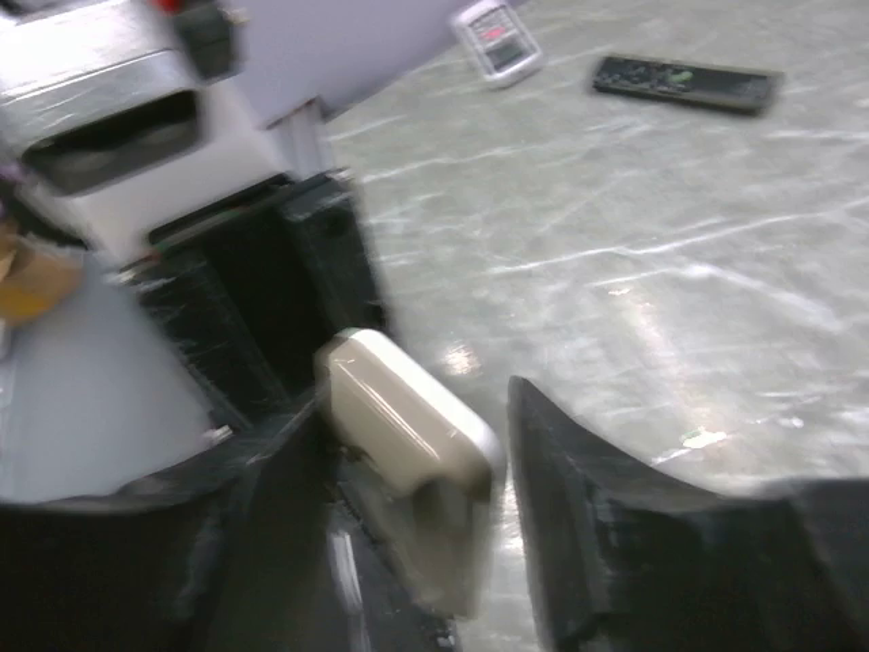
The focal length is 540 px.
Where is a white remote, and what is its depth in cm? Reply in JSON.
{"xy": [505, 53], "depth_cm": 55.1}
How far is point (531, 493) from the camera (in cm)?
11.3
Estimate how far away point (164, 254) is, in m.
0.150
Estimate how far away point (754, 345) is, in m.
0.358
